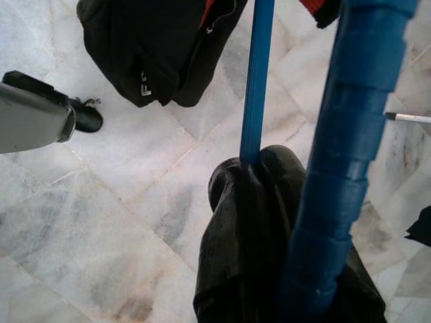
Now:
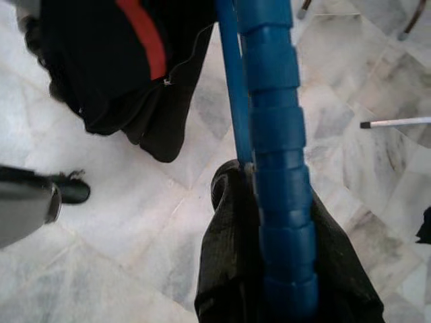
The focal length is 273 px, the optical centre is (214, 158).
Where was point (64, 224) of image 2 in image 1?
[74, 148]
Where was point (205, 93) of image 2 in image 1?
[234, 48]
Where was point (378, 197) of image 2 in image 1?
[381, 190]
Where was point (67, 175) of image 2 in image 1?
[82, 101]
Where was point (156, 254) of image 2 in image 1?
[155, 195]
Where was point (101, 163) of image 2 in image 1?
[117, 97]
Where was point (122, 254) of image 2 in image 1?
[124, 188]
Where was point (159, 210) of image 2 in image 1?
[166, 155]
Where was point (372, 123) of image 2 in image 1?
[397, 115]
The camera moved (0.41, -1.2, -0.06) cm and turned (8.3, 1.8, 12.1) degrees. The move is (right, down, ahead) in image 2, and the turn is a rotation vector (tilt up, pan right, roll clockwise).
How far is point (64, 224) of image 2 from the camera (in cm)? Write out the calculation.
Same point in image 1: (74, 148)
Lens distortion: small
Without the rotation = (74, 148) rotated by (-8.3, -1.8, -12.1) degrees = (66, 219)
Shift in y = 219 - 224 = -5 px, too small to triangulate
Depth by eye ~ 67.0 cm
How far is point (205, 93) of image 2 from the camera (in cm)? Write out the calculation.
Same point in image 1: (234, 48)
Lens distortion: small
Without the rotation = (234, 48) rotated by (-8.3, -1.8, -12.1) degrees = (206, 91)
Shift in y = 91 - 93 = -2 px, too small to triangulate
Depth by eye ~ 80.0 cm
